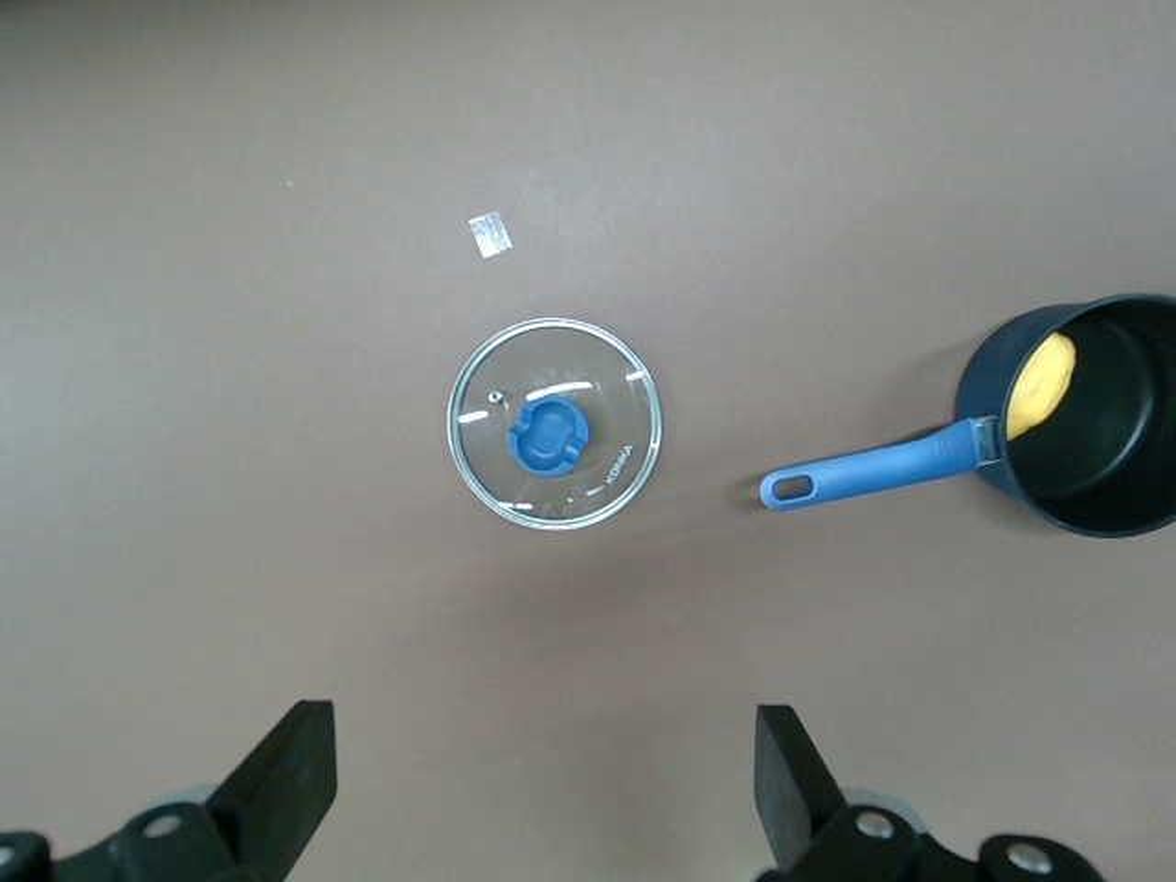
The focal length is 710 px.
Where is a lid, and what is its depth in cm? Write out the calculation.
Pixel: (554, 449)
Opposite edges: (449, 423), (660, 423)
Apparent size = 660 − 449 = 211 px
Actual size ≈ 17.2 cm
Depth = focal length × actual size ÷ apparent size = 710 × 17.2 ÷ 211 = 57.9 cm
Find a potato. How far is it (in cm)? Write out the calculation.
Pixel: (1040, 383)
Opposite edges: (1015, 437), (1065, 337)
Apparent size = √((1065 − 1015)² + (437 − 337)²) = 112 px
Actual size ≈ 8.1 cm
Depth = focal length × actual size ÷ apparent size = 710 × 8.1 ÷ 112 = 51.3 cm
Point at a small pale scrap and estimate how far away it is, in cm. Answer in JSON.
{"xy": [487, 236], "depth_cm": 55.3}
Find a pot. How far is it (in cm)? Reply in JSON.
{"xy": [1103, 460], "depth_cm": 54.7}
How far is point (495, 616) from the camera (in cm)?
61.1
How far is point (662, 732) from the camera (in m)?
0.628
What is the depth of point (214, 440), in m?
0.588
